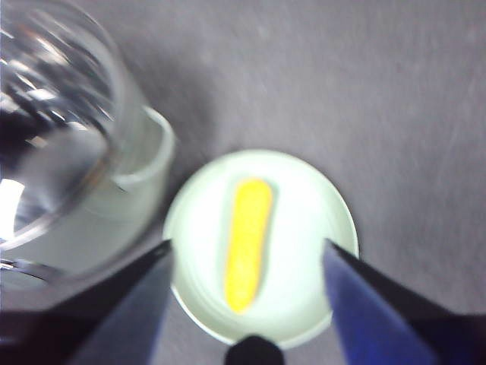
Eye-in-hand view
- the lid @ (x=59, y=129) lateral side relative to the gripper: left
- the lid @ (x=59, y=129) depth along approach from the fingertips (inches): 11.0
